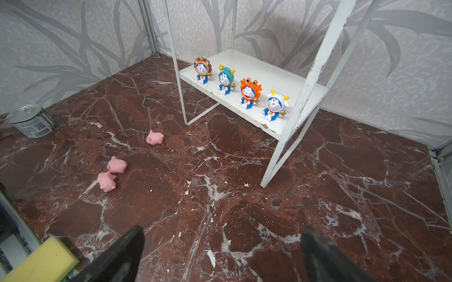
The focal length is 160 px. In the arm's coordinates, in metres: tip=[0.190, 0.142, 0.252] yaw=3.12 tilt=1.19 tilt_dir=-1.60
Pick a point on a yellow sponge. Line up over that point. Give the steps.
Yellow sponge: pixel (47, 265)
Going straight down, the gripper lands at: (218, 272)
Error right in the picture ≈ -0.284 m
Error up in the picture ≈ 0.009 m
Picture right, in the arm's axes = (cos(yaw), sin(yaw)) = (cos(3.12), sin(3.12)) = (-1.000, 0.022)
Picture up, in the arm's axes = (-sin(yaw), cos(yaw)) = (-0.022, -1.000)
Move = error right × picture right + error up × picture up = -0.284 × (-1.000, 0.022) + 0.009 × (-0.022, -1.000) = (0.284, -0.015) m
Goal = tip + move = (0.190, 0.142) + (0.284, -0.015) = (0.474, 0.127) m
Length of the move = √(0.284² + (-0.015)²) = 0.284 m
Lined up before moving (within 0.02 m)? 0.284 ≥ 0.02, so no
